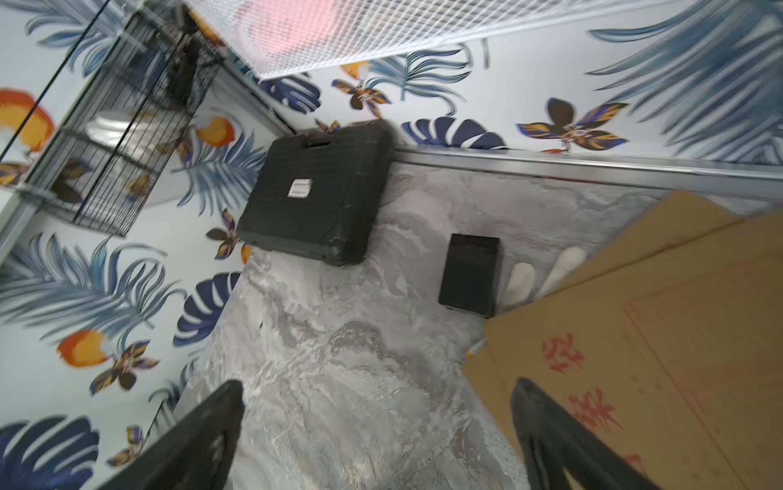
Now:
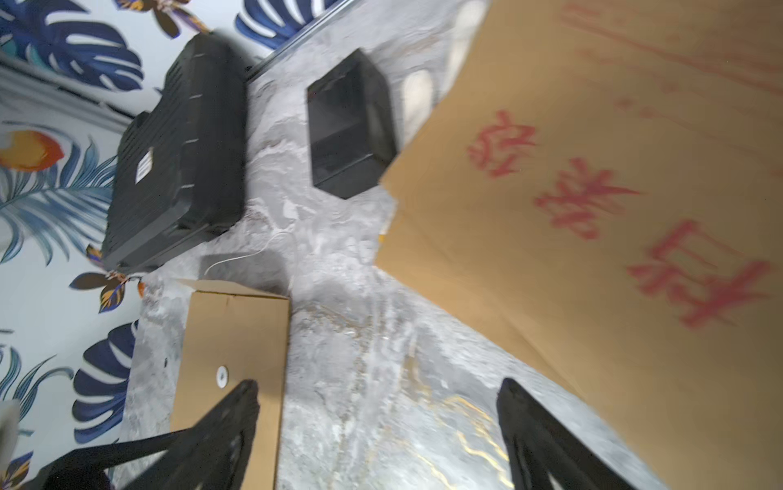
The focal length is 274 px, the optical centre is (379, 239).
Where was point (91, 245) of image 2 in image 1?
[226, 209]
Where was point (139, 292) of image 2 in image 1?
[242, 252]
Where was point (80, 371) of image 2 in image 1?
[190, 296]
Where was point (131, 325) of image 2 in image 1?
[228, 275]
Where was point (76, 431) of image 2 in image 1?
[175, 337]
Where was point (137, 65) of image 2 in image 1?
[315, 105]
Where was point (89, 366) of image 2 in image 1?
[196, 295]
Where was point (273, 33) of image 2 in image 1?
[424, 138]
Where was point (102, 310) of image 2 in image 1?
[216, 258]
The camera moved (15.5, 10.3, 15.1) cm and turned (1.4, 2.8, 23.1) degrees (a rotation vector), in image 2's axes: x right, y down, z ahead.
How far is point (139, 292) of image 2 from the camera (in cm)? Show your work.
Same point in image 1: (242, 252)
Lens distortion: small
Corrected for the turn = (242, 252) rotated by (-1.4, -2.8, -23.1) degrees = (243, 316)
Shift in x = 243 - 139 = 104 px
Pixels from centre = 243 - 379 = -136 px
Depth = (focal length × move right - pixels from centre × move ahead) / shift = (274 × 15.5 - (-136) × 15.1) / 104 = (4247 - (-2053.6)) / 104 = 6300.6 / 104 = 60.6 cm
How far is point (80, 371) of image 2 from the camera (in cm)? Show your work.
Same point in image 1: (190, 296)
Lens distortion: small, but non-square pixels can throw off triangulation
Estimated depth ≈ 52.9 cm
